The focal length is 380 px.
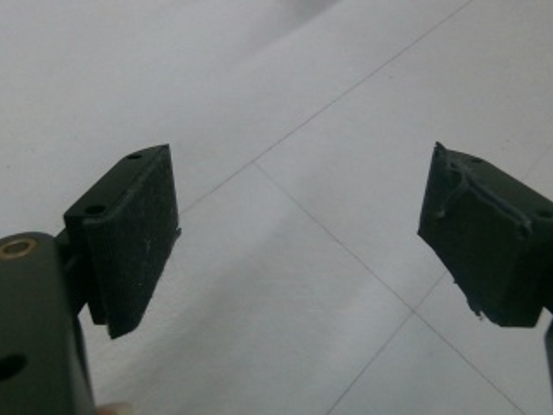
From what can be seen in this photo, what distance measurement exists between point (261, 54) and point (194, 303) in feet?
0.463

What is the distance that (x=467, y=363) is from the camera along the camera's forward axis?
13.9cm

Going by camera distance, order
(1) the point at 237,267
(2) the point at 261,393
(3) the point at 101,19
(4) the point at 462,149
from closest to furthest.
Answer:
(2) the point at 261,393
(1) the point at 237,267
(4) the point at 462,149
(3) the point at 101,19

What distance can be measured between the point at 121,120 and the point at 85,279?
0.125 meters

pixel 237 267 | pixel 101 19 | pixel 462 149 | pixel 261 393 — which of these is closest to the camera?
pixel 261 393

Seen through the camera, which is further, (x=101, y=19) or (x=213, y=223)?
(x=101, y=19)

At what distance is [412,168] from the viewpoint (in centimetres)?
17.9

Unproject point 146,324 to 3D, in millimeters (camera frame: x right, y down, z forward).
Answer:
(-48, 43, 137)

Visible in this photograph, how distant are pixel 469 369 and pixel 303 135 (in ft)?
0.395

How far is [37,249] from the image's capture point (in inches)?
2.80

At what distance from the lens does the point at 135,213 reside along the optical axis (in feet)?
0.266

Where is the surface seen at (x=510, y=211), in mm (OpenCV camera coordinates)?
(49, 1, 78)

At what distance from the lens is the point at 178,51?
8.12 inches

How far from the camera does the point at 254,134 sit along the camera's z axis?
0.598ft

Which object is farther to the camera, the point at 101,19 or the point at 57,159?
the point at 101,19

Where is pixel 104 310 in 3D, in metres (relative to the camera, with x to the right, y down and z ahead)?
(-0.036, 0.022, 0.078)

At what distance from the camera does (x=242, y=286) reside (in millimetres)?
147

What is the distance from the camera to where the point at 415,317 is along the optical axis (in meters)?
0.146

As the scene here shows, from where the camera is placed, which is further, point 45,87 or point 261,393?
point 45,87

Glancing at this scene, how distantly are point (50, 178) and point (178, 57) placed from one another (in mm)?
93

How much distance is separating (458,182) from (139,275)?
0.080 m

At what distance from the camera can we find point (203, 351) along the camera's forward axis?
0.134m

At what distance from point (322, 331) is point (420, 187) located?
0.082 m
